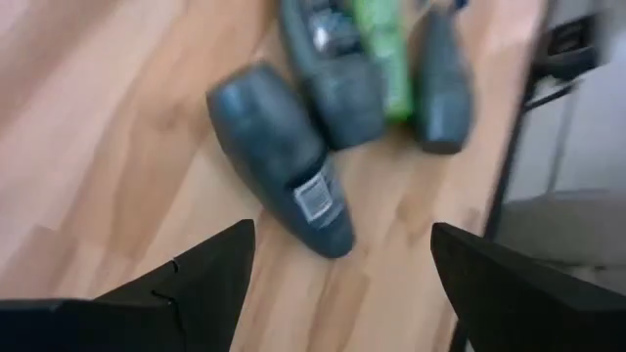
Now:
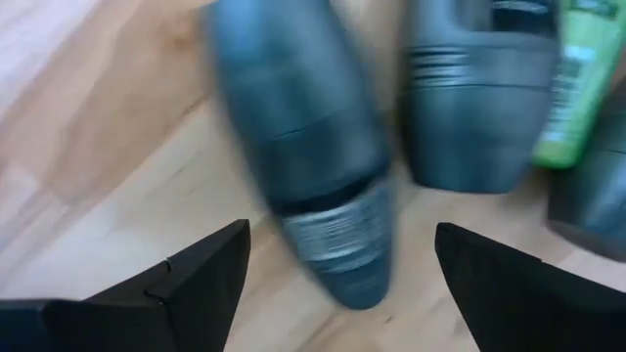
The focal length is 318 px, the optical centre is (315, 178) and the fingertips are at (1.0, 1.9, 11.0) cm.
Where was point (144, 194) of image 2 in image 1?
[178, 229]
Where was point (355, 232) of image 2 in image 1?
[325, 193]
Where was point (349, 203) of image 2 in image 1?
[316, 174]
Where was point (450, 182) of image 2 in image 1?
[352, 142]
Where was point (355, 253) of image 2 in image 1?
[329, 209]
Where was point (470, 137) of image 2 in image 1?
[350, 114]
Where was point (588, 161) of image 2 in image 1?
[419, 106]
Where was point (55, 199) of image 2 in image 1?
[118, 256]
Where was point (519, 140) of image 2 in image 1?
[372, 106]
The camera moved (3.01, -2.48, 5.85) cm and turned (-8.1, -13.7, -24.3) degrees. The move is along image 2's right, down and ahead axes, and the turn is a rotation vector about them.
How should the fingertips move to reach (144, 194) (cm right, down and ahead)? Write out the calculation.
Same point in image 1: (178, 229)
Lens distortion: small
Without the rotation = (178, 229) rotated by (8.1, 13.7, 24.3) degrees = (260, 142)
Shift in x = 260 - 144 = 116 px
Pixels from centre = 260 - 315 = -55 px
Depth = (focal length * move right - pixels from centre * move ahead) / shift = (318 * 3.01 - (-55) * 5.85) / 116 = (957.18 - (-321.75)) / 116 = 1278.93 / 116 = 11.0 cm
Right of the camera = (x - centre x) * depth / focal length = (144 - 315) * 11.0 / 318 = -5.9 cm
Down from the camera = (y - centre y) * depth / focal length = (194 - 178) * 11.0 / 318 = 0.6 cm
Offset = (right, down, depth) - fingertips = (-5.9, 0.6, 11.0) - (1.0, 1.9, 11.0) = (-6.9, -1.3, 0.0) cm
Between the fingers? no
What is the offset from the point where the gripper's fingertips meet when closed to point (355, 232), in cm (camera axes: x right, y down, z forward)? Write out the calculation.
Same point in image 1: (325, 193)
Lens distortion: small
Without the rotation = (325, 193) rotated by (8.1, 13.7, 24.3) degrees = (403, 168)
Shift in y = 168 - 232 = -64 px
Pixels from centre = 168 - 178 = -10 px
Depth = (focal length * move down - pixels from centre * move ahead) / shift = (318 * (-2.48) - (-10) * 5.85) / (-64) = (-788.64 - (-58.5)) / (-64) = -730.14 / (-64) = 11.4 cm
Right of the camera = (x - centre x) * depth / focal length = (355 - 315) * 11.4 / 318 = 1.4 cm
Down from the camera = (y - centre y) * depth / focal length = (232 - 178) * 11.4 / 318 = 1.9 cm
Offset = (right, down, depth) - fingertips = (1.4, 1.9, 11.4) - (1.0, 1.9, 11.0) = (0.4, 0.0, 0.4) cm
Between the fingers? yes
